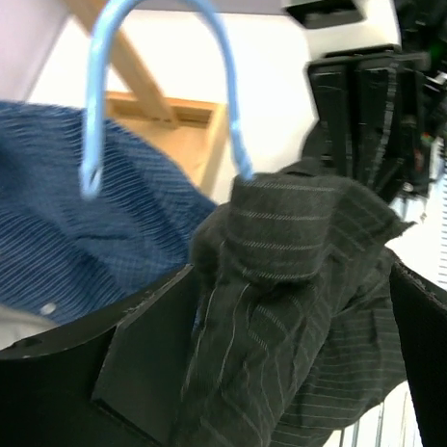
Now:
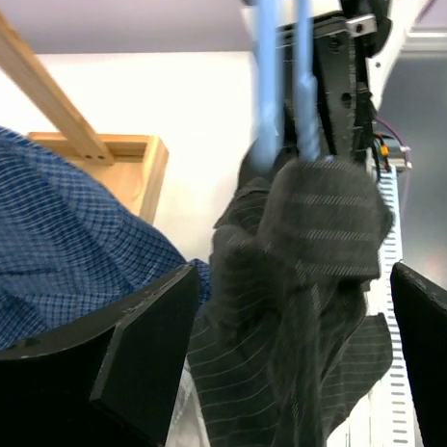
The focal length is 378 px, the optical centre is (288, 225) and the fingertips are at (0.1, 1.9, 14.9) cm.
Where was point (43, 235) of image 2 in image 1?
[123, 208]
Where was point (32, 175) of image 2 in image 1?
[118, 156]
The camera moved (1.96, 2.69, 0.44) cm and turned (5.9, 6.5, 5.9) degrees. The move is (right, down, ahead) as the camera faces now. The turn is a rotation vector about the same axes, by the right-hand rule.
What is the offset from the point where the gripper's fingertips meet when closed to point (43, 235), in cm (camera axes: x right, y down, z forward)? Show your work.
Match in image 1: (123, 208)
Lens distortion: small
Corrected for the turn = (123, 208) rotated by (-5.9, -6.5, -5.9) degrees = (70, 268)
Parallax in y = 268 - 235 = 33 px
Pixels from centre = 268 - 225 = 43 px
Depth = (focal length · move down - pixels from centre · move ahead) / parallax = (378 · 2.69 - 43 · 0.44) / 33 = (1016.82 - 18.92) / 33 = 997.9 / 33 = 30.2 cm
Right of the camera ≈ -19.8 cm
Down from the camera ≈ 0.8 cm
From the fingertips = (right, down, depth) - fingertips = (-19.8, 0.8, 30.2) - (0.1, 1.9, 14.9) = (-19.9, -1.1, 15.3) cm
Between the fingers? no
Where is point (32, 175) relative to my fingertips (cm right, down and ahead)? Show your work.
Match in image 1: (118, 156)
Lens distortion: small
Corrected for the turn = (118, 156) rotated by (-5.9, -6.5, -5.9) degrees = (61, 214)
Parallax in y = 214 - 175 = 39 px
Pixels from centre = 214 - 225 = -11 px
Depth = (focal length · move down - pixels from centre · move ahead) / parallax = (378 · 2.69 - (-11) · 0.44) / 39 = (1016.82 - (-4.84)) / 39 = 1021.66 / 39 = 26.2 cm
Right of the camera ≈ -18.0 cm
Down from the camera ≈ -3.5 cm
From the fingertips = (right, down, depth) - fingertips = (-18.0, -3.5, 26.2) - (0.1, 1.9, 14.9) = (-18.1, -5.4, 11.3) cm
Between the fingers? no
